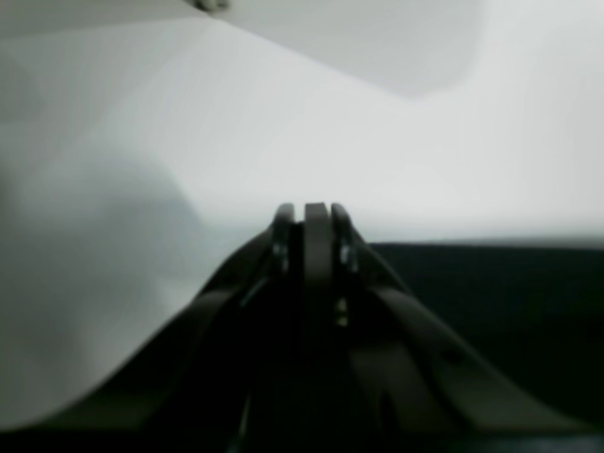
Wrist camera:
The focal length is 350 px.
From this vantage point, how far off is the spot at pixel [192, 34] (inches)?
The spot at pixel [192, 34] sits about 9.9 inches away.
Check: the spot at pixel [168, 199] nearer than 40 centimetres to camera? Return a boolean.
True
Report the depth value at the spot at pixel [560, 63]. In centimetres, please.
23.2 centimetres or so.
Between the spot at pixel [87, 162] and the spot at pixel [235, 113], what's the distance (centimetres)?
Straight line: 10.1 centimetres.
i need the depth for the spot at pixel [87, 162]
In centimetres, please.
I'd estimate 22.8 centimetres.
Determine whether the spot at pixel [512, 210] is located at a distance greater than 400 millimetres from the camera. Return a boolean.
False
